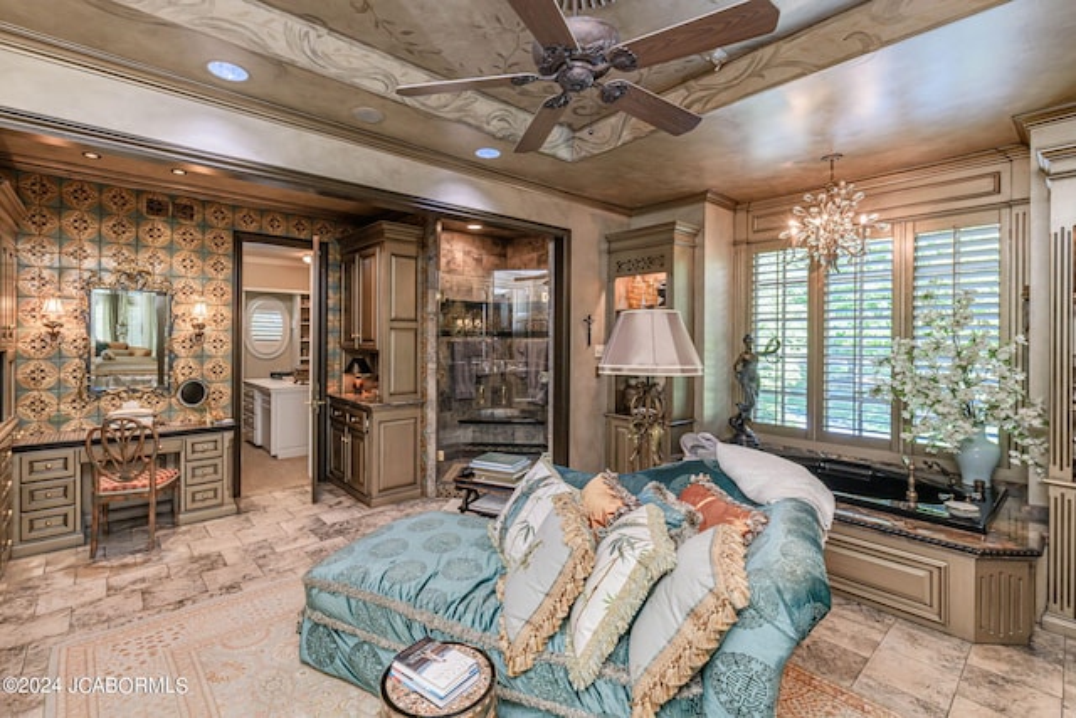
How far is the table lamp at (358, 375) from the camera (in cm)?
522.3
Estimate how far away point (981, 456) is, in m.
3.12
